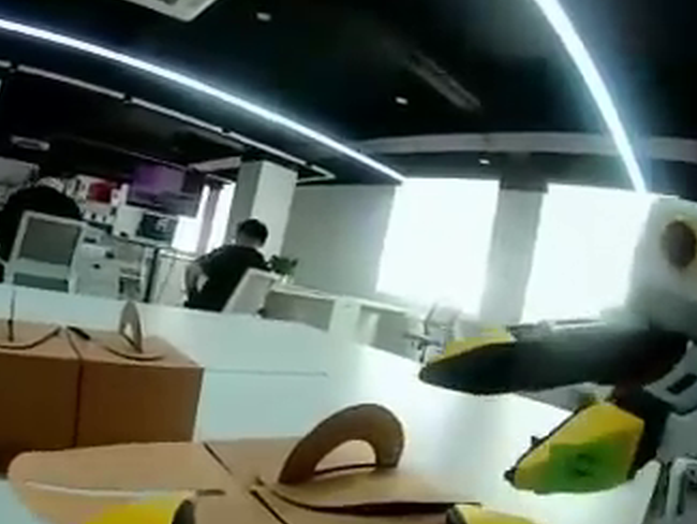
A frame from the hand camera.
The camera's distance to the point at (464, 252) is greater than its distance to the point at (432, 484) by 4.89 metres.
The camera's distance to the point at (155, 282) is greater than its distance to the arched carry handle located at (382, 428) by 3.62 metres.
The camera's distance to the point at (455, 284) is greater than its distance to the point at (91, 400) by 4.75 metres.
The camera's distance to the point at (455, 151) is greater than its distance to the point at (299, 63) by 1.40 metres.
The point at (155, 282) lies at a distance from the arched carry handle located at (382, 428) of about 4.02 metres.
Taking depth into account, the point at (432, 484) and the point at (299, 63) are 3.93 metres apart.
